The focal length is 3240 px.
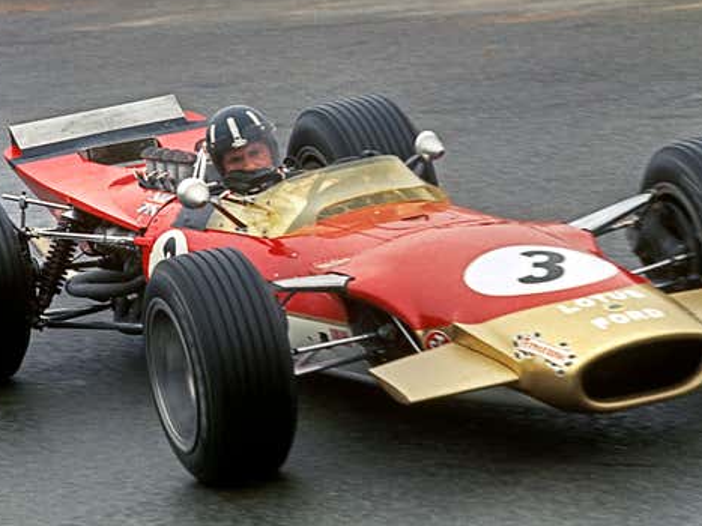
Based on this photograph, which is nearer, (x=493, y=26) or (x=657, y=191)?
(x=657, y=191)

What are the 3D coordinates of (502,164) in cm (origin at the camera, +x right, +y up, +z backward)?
(91, 59, -1933)

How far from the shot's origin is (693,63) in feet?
76.7

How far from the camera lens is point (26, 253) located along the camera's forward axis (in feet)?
43.6

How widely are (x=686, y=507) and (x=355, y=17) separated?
20.0 metres

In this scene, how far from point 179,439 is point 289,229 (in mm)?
1606

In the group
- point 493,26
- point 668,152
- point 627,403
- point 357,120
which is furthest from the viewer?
point 493,26

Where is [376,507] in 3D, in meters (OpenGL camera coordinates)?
(0.08, -0.75, -9.93)

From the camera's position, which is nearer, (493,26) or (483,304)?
(483,304)

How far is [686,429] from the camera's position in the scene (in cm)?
1062

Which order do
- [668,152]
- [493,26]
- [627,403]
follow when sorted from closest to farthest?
[627,403] < [668,152] < [493,26]

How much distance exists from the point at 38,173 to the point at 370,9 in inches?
602

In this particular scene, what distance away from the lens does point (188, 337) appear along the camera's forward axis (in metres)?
10.1

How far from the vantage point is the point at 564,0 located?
28974mm

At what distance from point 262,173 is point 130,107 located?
322 cm

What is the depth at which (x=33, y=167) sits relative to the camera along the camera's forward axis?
591 inches

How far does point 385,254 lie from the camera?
1113 cm

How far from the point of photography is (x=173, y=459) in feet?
36.3

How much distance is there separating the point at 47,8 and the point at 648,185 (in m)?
21.6

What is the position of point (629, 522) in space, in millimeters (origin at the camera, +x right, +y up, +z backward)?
(805, -751, -9378)

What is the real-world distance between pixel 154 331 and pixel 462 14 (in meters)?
18.3

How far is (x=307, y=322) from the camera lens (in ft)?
37.9

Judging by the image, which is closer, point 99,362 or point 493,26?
point 99,362
